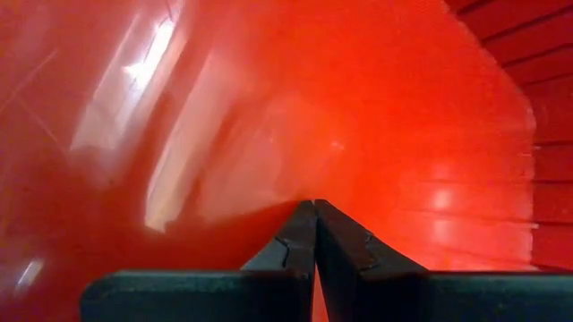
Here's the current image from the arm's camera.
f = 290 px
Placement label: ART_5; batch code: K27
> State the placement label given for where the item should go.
ART_5
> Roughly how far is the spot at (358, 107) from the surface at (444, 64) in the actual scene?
approx. 6.1 centimetres
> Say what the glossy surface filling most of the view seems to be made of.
It seems to be made of smooth, shiny plastic.
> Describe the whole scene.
The camera looks closely at a glossy red surface, possibly the inside of a bin or basket, with bright reflections on it. Darker lines run across the ridged area at the right edge. A black gripper pokes in from the bottom, and nothing appears to be held in it.
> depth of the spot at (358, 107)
approx. 12.1 centimetres
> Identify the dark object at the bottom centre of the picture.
It looks like the dark gripper of the robot or hand-held tool carrying the camera.
